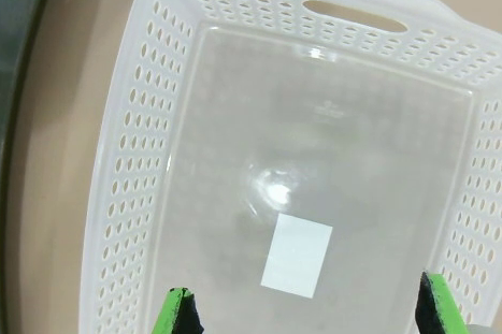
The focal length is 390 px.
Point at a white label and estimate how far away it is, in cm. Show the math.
Pixel: (297, 256)
Edges: (286, 292), (306, 220)
Apparent size = √((306 - 286)² + (292 - 220)²) = 75 px
Real size ≈ 5.1 cm
Distance from the camera = focal length × real size / apparent size = 390 × 5.1 / 75 = 26.5 cm
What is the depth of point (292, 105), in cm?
24.1
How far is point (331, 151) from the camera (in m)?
0.245
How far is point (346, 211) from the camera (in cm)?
25.0
